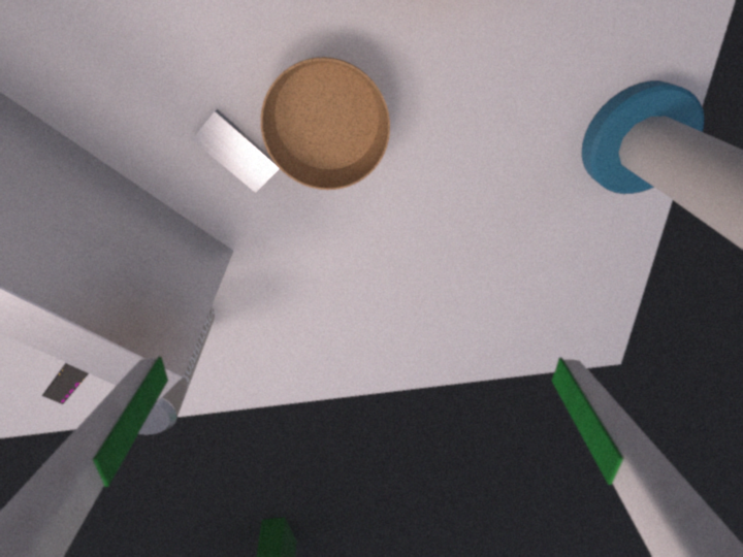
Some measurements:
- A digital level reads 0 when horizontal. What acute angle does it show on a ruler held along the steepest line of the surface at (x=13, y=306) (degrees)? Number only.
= 0
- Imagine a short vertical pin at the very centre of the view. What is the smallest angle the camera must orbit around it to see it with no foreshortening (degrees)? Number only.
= 55
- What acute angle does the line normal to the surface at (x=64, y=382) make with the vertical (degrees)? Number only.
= 0
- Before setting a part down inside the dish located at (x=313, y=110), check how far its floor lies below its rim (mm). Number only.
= 27
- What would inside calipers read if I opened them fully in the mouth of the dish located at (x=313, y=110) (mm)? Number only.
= 92
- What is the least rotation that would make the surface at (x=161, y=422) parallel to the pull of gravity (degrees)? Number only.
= 89
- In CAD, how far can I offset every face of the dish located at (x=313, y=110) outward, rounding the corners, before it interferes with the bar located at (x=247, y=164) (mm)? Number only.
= 14
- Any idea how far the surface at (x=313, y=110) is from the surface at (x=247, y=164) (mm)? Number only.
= 71
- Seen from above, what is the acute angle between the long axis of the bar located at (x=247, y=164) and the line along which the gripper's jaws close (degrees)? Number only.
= 46
